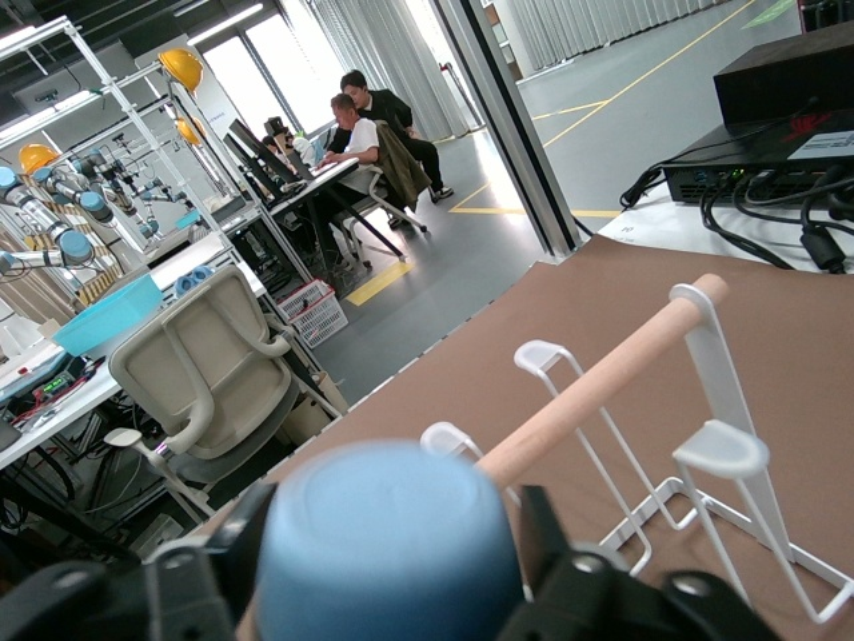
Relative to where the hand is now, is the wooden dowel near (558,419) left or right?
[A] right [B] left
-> [A] right
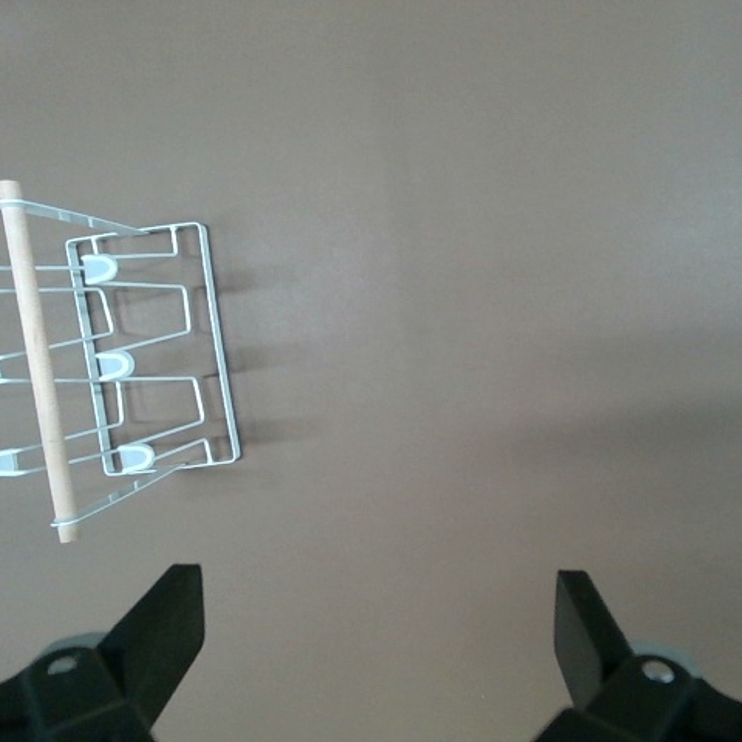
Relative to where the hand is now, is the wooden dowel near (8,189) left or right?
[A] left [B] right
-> [A] left
